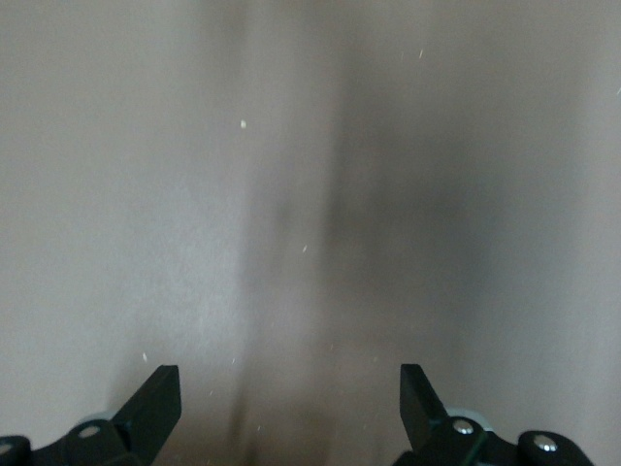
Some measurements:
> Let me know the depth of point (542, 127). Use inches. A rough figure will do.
12
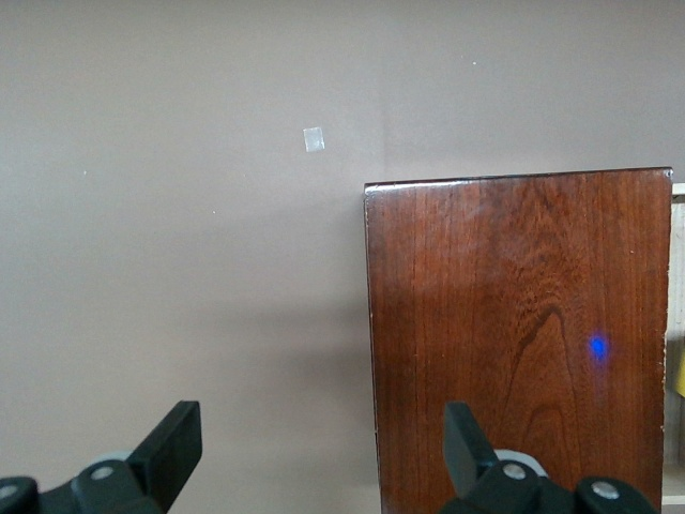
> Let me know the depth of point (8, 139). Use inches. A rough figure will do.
22
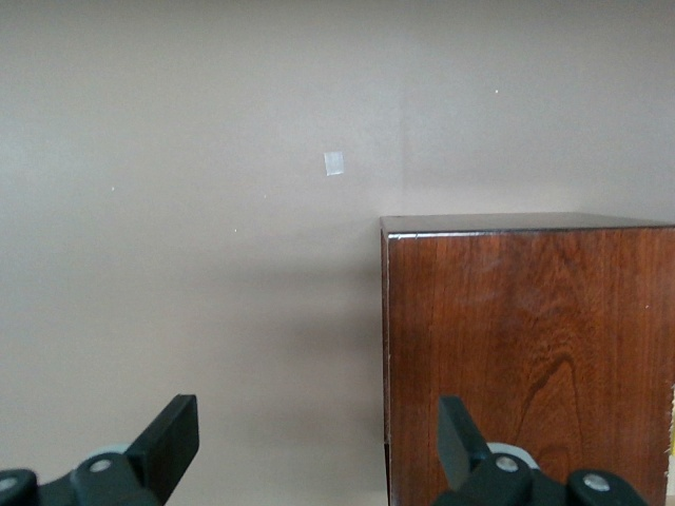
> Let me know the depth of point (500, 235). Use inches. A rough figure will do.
14
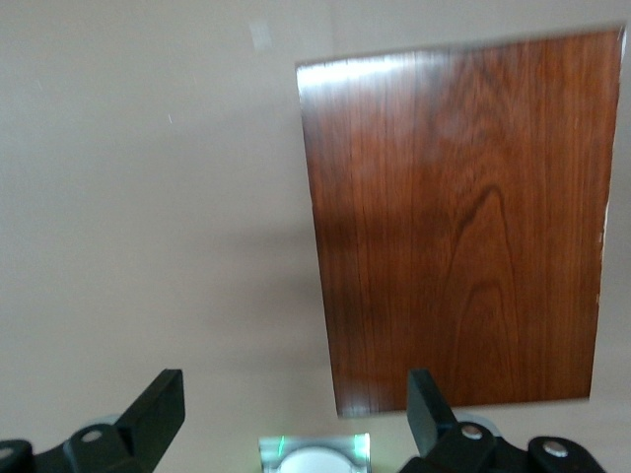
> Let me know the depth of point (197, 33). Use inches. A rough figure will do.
19
